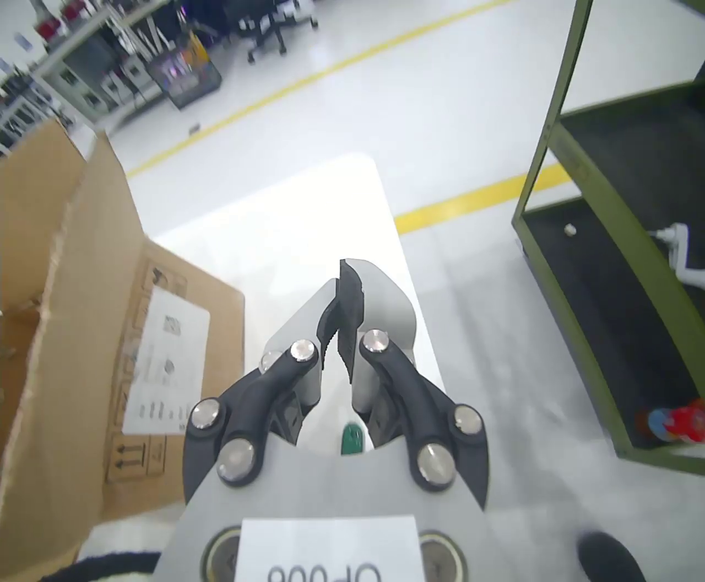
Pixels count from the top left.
Q: From the spot at pixel (416, 198), how far is the green cart at (606, 265)? Answer in a sentence.
A: The 3D distance between the spot at pixel (416, 198) and the green cart at (606, 265) comes to 68.1cm.
Q: Need depth of the green cart at (606, 265) from the camera. Answer in a sentence.
A: The green cart at (606, 265) lies at roughly 65.9cm from the camera.
Q: How much more remote from the camera is the spot at pixel (222, 27) than the spot at pixel (592, 80)? Answer in a sentence.
A: Depth-wise, the spot at pixel (222, 27) exceeds the spot at pixel (592, 80) by 154.0cm.
Q: how far apart the spot at pixel (482, 69) and the spot at pixel (222, 27)
Answer in a sentence.
A: Going straight from the spot at pixel (482, 69) to the spot at pixel (222, 27) covers 282.4cm.
Q: Which is farther out, the spot at pixel (416, 198) or the spot at pixel (136, 365)? Answer in a sentence.
A: Between the spot at pixel (416, 198) and the spot at pixel (136, 365), the more distant from the lens is the spot at pixel (416, 198).
Q: distance the spot at pixel (577, 306) and the spot at pixel (592, 80)
Answer in a sentence.
A: As the crow flies, the spot at pixel (577, 306) to the spot at pixel (592, 80) is 117.8cm.
